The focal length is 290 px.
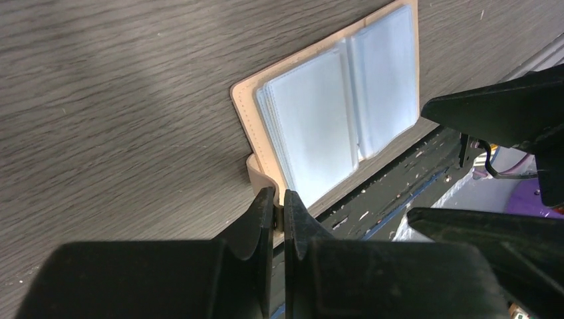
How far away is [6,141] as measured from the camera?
101mm

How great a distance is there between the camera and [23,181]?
0.108m

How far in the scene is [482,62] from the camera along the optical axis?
1.036 feet

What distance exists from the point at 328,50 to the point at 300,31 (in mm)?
23

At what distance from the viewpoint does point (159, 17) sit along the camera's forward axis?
116 mm

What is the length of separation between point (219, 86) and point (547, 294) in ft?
0.580

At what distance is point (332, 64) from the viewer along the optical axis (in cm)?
17.6

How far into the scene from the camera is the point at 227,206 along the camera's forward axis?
0.171 meters

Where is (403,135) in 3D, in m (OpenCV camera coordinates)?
(0.113, -0.023, 0.266)

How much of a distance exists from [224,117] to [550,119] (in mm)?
178

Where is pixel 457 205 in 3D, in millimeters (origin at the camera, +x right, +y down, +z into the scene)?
(266, 68, 432)

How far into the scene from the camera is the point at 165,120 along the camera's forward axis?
0.432 ft

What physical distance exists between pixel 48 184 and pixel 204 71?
0.079 m

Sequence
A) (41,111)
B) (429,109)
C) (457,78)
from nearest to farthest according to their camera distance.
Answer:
(41,111) → (429,109) → (457,78)

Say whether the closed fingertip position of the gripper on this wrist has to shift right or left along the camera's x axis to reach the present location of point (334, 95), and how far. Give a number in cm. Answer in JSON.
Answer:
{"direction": "right", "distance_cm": 3.7}

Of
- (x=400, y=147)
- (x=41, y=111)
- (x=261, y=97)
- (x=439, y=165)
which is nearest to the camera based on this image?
(x=41, y=111)

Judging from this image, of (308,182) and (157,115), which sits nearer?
(157,115)

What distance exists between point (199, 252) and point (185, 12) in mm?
118

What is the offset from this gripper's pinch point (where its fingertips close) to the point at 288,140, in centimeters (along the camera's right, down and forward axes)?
(0.7, -3.0, 2.7)

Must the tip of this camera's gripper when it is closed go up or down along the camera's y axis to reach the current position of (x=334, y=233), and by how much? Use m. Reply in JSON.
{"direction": "down", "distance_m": 0.046}

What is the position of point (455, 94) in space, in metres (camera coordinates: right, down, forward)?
(0.102, -0.039, 0.167)

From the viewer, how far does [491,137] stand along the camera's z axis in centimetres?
17.8

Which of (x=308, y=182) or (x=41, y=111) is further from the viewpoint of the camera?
(x=308, y=182)

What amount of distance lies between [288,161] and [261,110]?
4.0 cm

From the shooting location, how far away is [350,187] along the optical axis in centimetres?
24.4

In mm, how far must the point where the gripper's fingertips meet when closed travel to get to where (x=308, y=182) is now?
54

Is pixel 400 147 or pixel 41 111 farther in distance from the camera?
pixel 400 147
